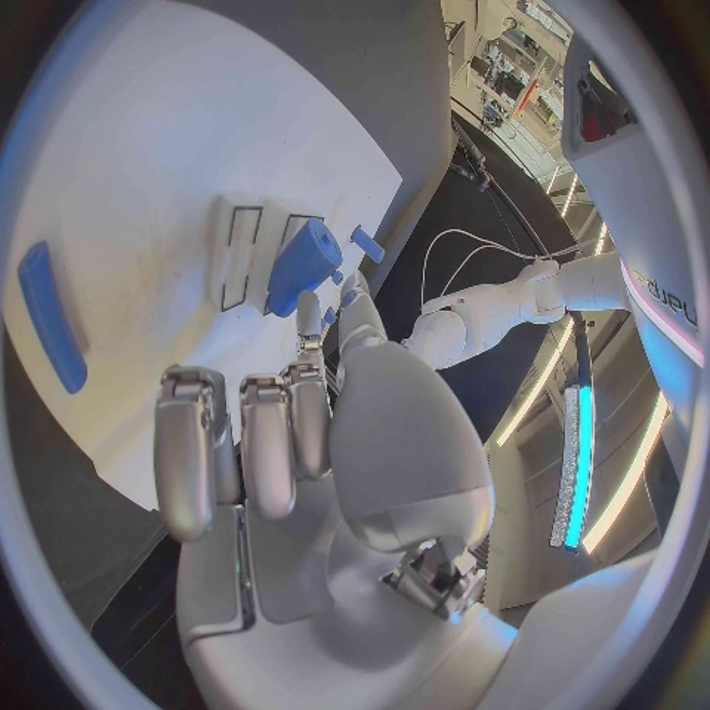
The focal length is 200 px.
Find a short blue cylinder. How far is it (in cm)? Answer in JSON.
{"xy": [311, 255], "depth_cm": 11.6}
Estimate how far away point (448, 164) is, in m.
0.473
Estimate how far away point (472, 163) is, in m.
0.472
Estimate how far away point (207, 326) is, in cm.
12.1
